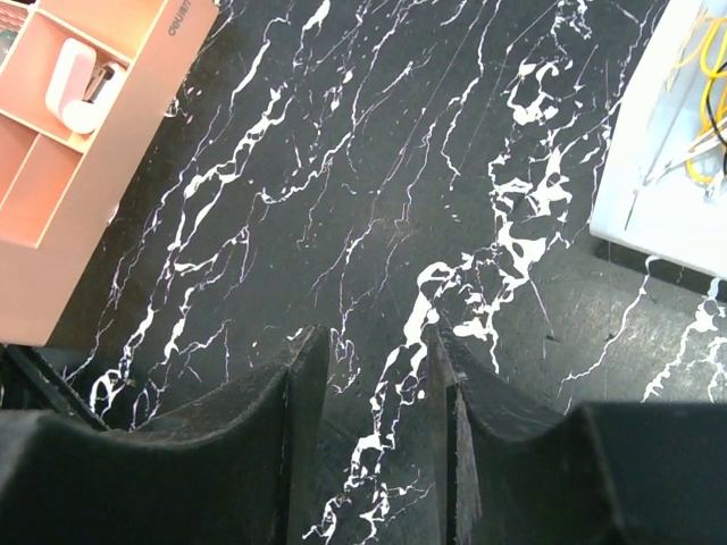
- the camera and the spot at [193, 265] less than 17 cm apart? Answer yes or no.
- no
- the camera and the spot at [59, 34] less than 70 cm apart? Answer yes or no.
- yes
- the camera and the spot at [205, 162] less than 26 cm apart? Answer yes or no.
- no
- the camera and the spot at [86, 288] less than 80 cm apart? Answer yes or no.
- yes
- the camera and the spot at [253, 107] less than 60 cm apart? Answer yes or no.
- yes
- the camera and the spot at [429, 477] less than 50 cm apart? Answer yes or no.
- yes
